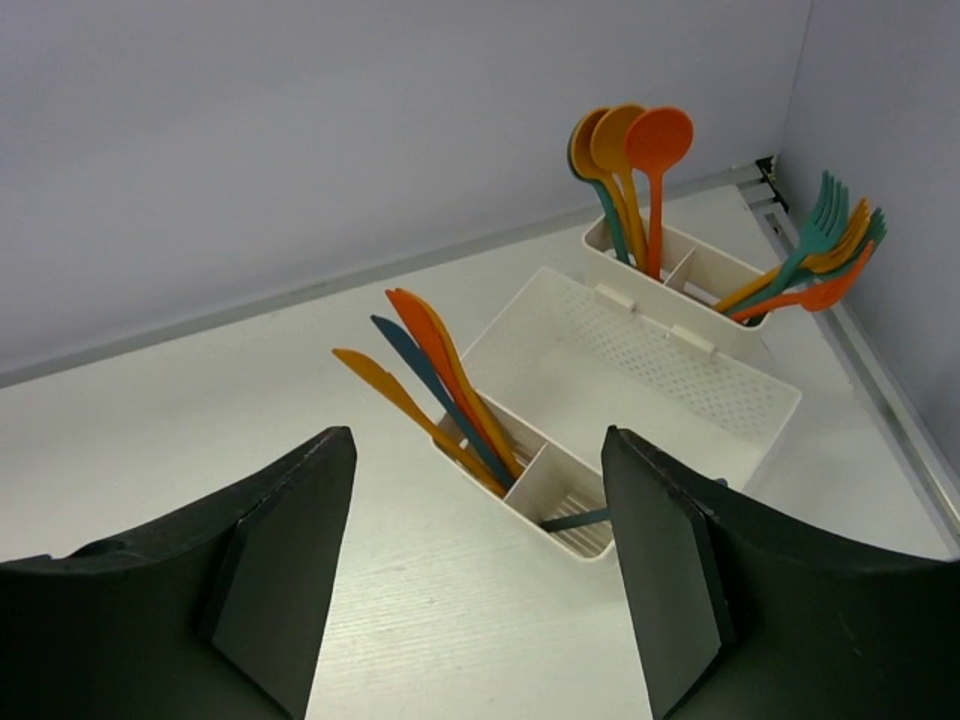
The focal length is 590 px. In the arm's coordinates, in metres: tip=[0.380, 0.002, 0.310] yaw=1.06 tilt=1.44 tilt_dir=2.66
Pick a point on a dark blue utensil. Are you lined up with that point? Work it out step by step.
Dark blue utensil: pixel (579, 519)
Going straight down, the gripper lands at: (584, 632)
Gap right in the picture ≈ 0.010 m
Gap up in the picture ≈ 0.049 m
Picture right, in the arm's axes = (cos(yaw), sin(yaw)) = (cos(1.06), sin(1.06)) = (0.489, 0.872)
Picture up, in the arm's axes = (-sin(yaw), cos(yaw)) = (-0.872, 0.489)
Move = gap right · picture right + gap up · picture up = 0.010 · (0.489, 0.872) + 0.049 · (-0.872, 0.489) = (-0.038, 0.033) m
Goal = tip + move = (0.380, 0.002) + (-0.038, 0.033) = (0.342, 0.035) m
Distance to move = √((-0.038)² + 0.033²) = 0.050 m
Lined up (within 0.02 m)? 0.050 ≥ 0.02, so no
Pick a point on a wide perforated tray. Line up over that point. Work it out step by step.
Wide perforated tray: pixel (660, 375)
Going straight down, the gripper lands at: (584, 632)
Gap right in the picture ≈ 0.077 m
Gap up in the picture ≈ 0.172 m
Picture right, in the arm's axes = (cos(yaw), sin(yaw)) = (cos(1.06), sin(1.06)) = (0.489, 0.872)
Picture up, in the arm's axes = (-sin(yaw), cos(yaw)) = (-0.872, 0.489)
Move = gap right · picture right + gap up · picture up = 0.077 · (0.489, 0.872) + 0.172 · (-0.872, 0.489) = (-0.112, 0.151) m
Goal = tip + move = (0.380, 0.002) + (-0.112, 0.151) = (0.268, 0.153) m
Distance to move = √((-0.112)² + 0.151²) = 0.188 m
Lined up before moving (within 0.02 m)? 0.188 ≥ 0.02, so no
